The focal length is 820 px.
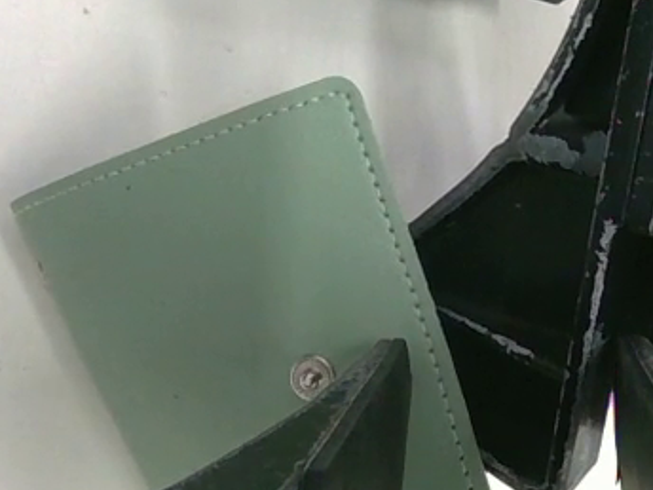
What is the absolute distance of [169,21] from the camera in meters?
0.220

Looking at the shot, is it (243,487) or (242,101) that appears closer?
(243,487)

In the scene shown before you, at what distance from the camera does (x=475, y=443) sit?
151 millimetres

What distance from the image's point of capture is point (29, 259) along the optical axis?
19.4cm

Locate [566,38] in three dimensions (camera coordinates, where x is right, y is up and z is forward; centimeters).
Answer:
(4.0, 3.5, 13.4)

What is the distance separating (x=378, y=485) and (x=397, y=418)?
1.7 cm

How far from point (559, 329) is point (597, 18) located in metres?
0.057

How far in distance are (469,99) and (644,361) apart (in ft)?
0.526

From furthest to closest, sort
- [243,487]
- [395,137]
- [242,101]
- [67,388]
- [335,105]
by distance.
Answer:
[395,137] > [242,101] > [67,388] > [335,105] > [243,487]

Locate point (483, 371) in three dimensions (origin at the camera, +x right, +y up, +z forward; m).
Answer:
(0.031, -0.025, 0.158)

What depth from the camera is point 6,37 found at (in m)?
0.201

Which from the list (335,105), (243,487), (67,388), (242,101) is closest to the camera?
(243,487)

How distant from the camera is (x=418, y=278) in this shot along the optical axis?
151mm

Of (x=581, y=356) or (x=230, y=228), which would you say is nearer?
(x=581, y=356)

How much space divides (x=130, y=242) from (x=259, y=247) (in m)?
0.026

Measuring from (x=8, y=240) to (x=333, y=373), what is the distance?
0.263 ft

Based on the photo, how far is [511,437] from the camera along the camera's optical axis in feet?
0.494

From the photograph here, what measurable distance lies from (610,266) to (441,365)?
38mm

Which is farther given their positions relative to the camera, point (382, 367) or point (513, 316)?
point (513, 316)

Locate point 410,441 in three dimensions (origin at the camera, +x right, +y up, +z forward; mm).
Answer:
(16, -36, 152)

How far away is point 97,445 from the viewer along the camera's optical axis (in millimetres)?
192

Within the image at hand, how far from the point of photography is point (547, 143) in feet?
0.461

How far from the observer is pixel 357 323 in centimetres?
15.4
